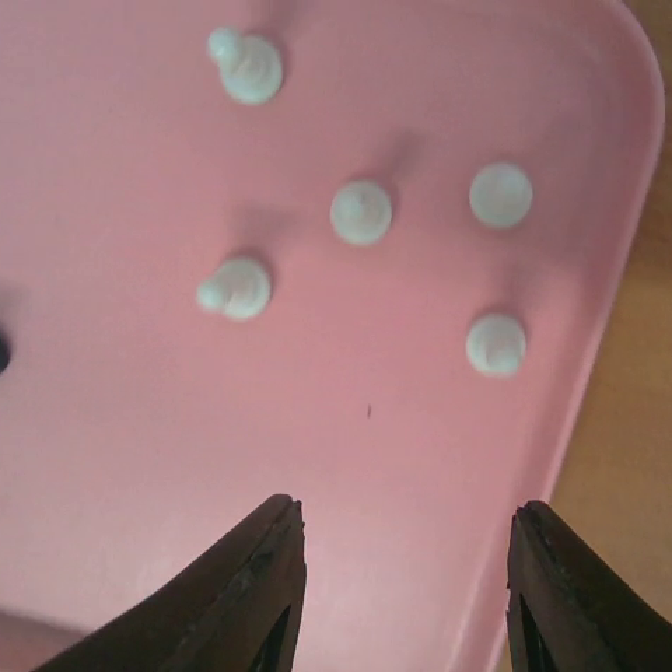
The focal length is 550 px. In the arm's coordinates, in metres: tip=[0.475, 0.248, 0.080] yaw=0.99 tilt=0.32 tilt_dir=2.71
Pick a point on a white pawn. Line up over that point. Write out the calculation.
White pawn: at (247, 59)
Going straight down, the gripper lands at: (423, 427)
Offset right in the image ≈ -0.044 m
Offset up in the image ≈ 0.096 m
Image right, in the arm's axes = (cos(yaw), sin(yaw)) = (cos(0.99), sin(0.99)) = (0.549, 0.836)
Image up, in the arm's axes = (-sin(yaw), cos(yaw)) = (-0.836, 0.549)
Move = offset right * image right + offset up * image up = -0.044 * (0.549, 0.836) + 0.096 * (-0.836, 0.549) = (-0.104, 0.016) m
Target = tip + move = (0.475, 0.248) + (-0.104, 0.016) = (0.371, 0.264) m
Distance to move = sqrt((-0.104)^2 + 0.016^2) = 0.105 m
Already lined up (within 0.02 m)? 0.105 >= 0.02, so no
